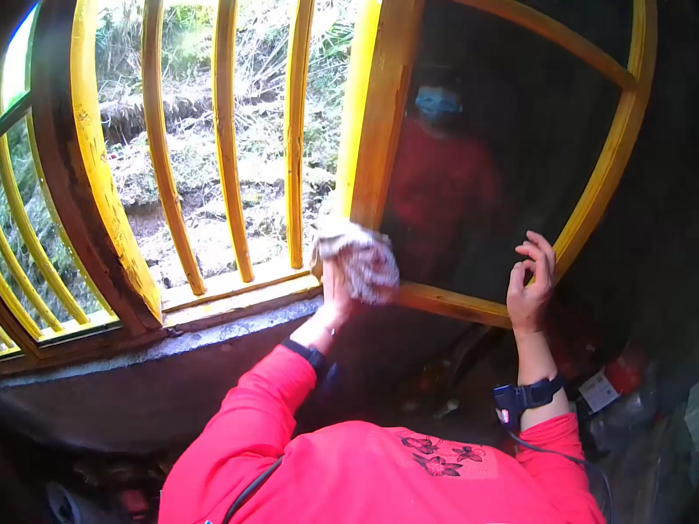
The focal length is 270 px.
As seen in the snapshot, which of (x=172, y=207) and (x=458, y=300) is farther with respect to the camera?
(x=458, y=300)

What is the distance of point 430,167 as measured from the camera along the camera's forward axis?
2.091 feet

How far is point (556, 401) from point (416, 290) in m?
0.33

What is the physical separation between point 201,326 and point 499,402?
525mm

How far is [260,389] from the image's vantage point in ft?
0.99

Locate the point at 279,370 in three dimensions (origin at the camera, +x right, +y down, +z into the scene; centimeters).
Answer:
(-9.3, 14.3, 32.7)

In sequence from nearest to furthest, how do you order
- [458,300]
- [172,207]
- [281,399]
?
1. [281,399]
2. [172,207]
3. [458,300]

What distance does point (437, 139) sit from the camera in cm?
62.6

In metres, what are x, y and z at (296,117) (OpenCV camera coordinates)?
(-0.081, -0.212, 0.351)

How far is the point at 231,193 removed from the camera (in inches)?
15.14

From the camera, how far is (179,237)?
0.38 m

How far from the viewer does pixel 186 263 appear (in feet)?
1.36

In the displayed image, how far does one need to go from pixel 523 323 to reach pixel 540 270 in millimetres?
74

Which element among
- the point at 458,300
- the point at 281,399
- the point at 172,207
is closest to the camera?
the point at 281,399

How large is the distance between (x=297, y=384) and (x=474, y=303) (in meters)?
0.36

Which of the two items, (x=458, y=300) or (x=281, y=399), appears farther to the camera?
(x=458, y=300)

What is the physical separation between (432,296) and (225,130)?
0.46 meters

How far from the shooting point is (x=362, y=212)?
1.347ft

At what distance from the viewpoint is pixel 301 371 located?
34.3 cm

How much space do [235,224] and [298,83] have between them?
0.814 ft

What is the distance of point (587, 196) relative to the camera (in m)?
0.29

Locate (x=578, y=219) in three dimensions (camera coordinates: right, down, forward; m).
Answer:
(0.373, -0.069, 0.316)

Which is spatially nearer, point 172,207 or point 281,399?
point 281,399
